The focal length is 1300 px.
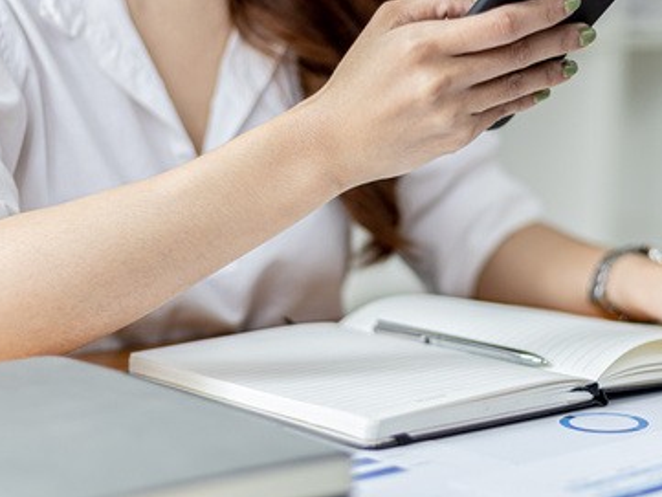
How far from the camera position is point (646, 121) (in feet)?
8.94

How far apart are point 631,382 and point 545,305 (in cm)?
40

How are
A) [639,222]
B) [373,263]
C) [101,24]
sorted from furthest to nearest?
[639,222], [373,263], [101,24]

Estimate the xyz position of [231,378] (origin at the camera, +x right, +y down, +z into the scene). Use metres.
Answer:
(-0.06, 0.08, 0.82)

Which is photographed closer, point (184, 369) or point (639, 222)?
point (184, 369)

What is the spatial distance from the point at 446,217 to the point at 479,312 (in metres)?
0.36

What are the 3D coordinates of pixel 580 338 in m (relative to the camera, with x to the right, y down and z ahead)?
(0.17, 0.06, 0.89)

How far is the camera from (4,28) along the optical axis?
1.09m

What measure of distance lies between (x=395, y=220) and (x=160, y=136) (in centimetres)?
28

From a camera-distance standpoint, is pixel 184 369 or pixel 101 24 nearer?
pixel 184 369

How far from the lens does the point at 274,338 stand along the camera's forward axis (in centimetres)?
95

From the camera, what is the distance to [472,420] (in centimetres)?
75

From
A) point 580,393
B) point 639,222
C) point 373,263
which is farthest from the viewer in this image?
point 639,222

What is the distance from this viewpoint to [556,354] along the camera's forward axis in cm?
86

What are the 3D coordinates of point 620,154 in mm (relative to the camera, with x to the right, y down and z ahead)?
(619, -200, 2746)

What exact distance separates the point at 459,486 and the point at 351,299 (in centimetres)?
166

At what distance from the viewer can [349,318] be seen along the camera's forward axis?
3.43 feet

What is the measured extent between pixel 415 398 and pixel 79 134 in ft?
1.72

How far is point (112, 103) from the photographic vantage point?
1169 millimetres

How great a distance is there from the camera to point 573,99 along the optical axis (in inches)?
93.6

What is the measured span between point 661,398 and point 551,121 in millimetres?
1658

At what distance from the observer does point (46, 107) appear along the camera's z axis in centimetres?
115

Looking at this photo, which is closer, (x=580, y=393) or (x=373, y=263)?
(x=580, y=393)
